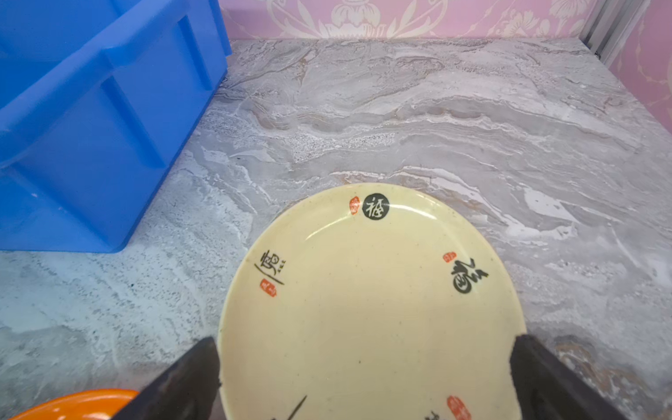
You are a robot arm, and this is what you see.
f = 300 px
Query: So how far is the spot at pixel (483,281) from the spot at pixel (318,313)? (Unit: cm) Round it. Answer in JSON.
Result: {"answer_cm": 10}
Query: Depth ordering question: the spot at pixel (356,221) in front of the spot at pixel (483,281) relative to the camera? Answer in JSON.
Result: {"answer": false}
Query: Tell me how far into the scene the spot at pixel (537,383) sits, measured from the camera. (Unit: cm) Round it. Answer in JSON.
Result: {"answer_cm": 8}
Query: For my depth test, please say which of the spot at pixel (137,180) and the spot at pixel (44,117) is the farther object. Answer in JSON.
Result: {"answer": "spot at pixel (137,180)"}
